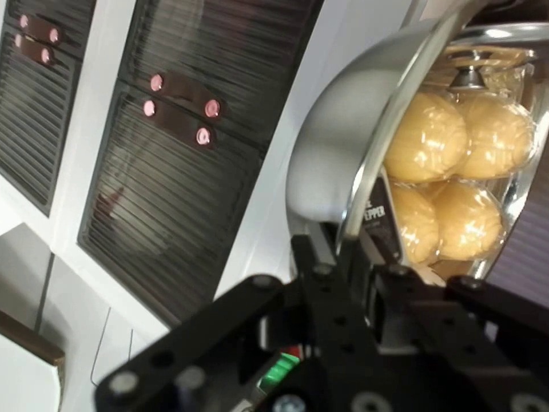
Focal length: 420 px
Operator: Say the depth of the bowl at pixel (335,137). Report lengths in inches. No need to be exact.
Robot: 6 in
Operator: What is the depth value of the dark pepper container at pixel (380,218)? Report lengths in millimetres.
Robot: 180 mm
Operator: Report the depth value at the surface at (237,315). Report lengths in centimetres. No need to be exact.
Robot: 10 cm
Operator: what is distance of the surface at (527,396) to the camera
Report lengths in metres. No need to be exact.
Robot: 0.08 m
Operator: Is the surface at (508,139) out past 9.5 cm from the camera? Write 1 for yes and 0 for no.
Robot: 1
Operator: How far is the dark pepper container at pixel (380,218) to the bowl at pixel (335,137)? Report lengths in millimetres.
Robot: 42 mm
